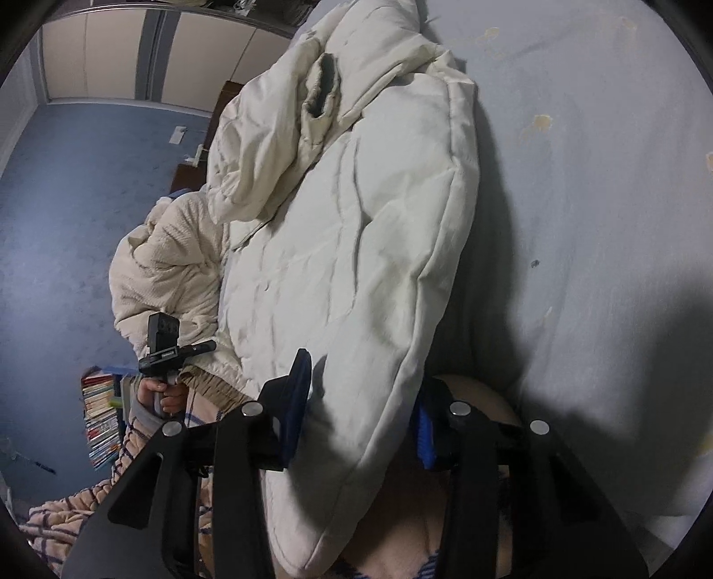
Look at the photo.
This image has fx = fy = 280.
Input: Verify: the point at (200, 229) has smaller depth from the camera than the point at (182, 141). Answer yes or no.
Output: Yes
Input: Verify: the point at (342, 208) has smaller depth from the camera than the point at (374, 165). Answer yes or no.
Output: No
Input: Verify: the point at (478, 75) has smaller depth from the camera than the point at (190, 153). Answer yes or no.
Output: Yes
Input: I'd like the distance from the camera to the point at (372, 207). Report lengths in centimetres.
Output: Relative to the camera, the point at (372, 207) sits at a depth of 16.1 centimetres.
